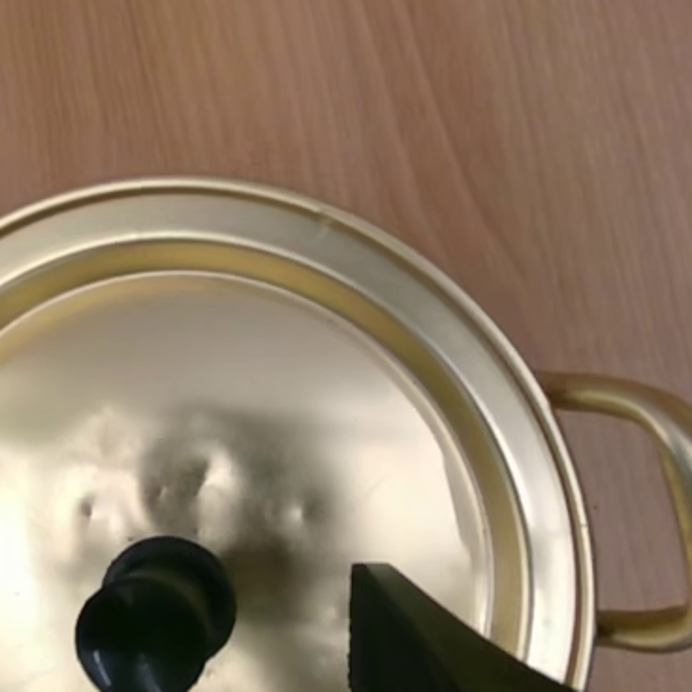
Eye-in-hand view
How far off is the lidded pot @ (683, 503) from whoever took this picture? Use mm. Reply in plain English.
I'd say 123 millimetres.
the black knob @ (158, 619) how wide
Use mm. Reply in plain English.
I'd estimate 24 millimetres.
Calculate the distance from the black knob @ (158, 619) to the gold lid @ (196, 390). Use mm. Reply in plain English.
53 millimetres
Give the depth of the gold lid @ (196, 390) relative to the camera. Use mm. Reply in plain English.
Somewhere near 160 millimetres.
